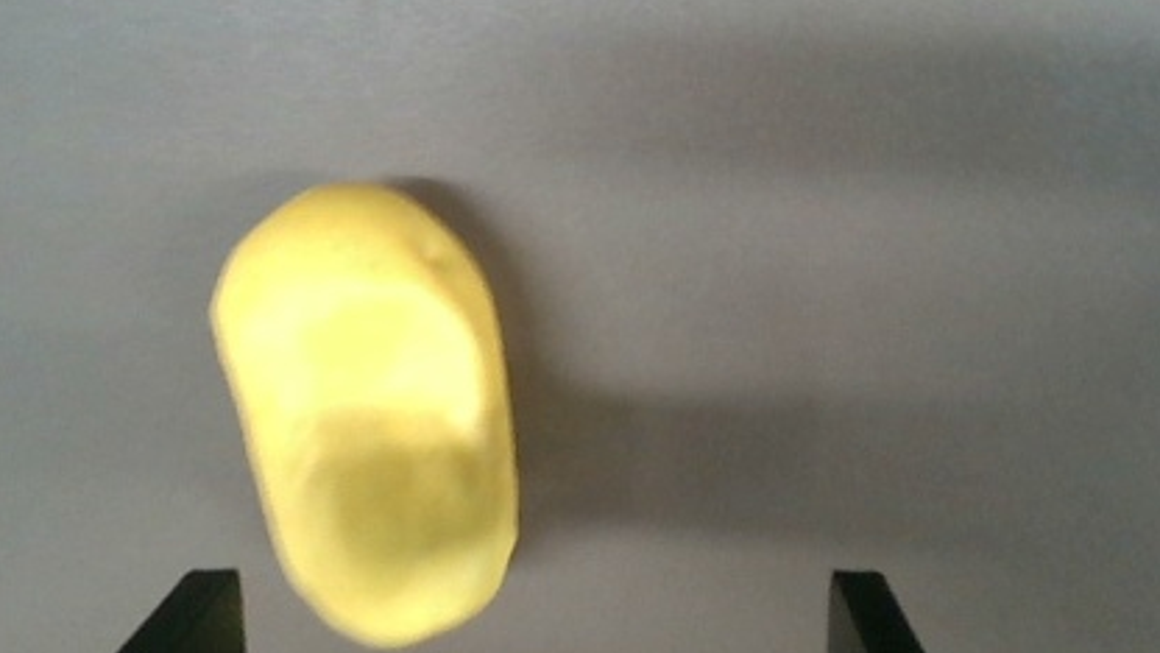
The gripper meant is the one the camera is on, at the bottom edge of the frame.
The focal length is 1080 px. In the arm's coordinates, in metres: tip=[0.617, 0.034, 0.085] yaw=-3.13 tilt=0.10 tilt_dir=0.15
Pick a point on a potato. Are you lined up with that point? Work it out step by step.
Potato: pixel (372, 408)
Spot straight below the gripper: (595, 478)
Error right in the picture ≈ -0.036 m
Error up in the picture ≈ 0.028 m
Picture right, in the arm's axes = (cos(yaw), sin(yaw)) = (cos(-3.13), sin(-3.13)) = (-1.000, -0.012)
Picture up, in the arm's axes = (-sin(yaw), cos(yaw)) = (0.012, -1.000)
Move = error right × picture right + error up × picture up = -0.036 × (-1.000, -0.012) + 0.028 × (0.012, -1.000) = (0.036, -0.028) m
New position = tip + move = (0.617, 0.034) + (0.036, -0.028) = (0.653, 0.006) m
Distance to move = √(0.036² + (-0.028)²) = 0.046 m
Lined up (within 0.02 m)? 0.046 ≥ 0.02, so no
